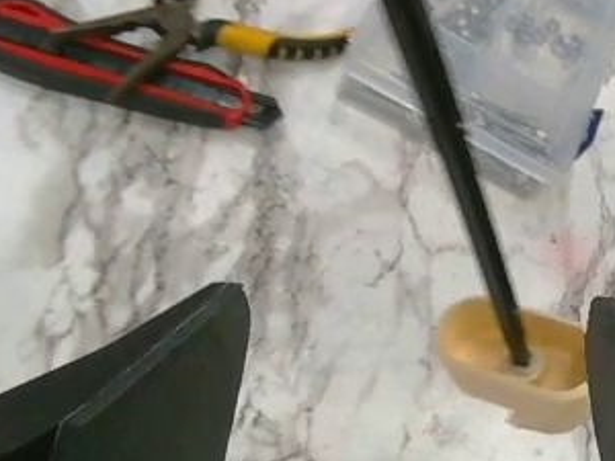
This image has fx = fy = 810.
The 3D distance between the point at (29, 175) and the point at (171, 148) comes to 0.066 metres.
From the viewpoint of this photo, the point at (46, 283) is 0.390 metres away.
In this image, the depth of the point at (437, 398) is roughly 0.400 metres.
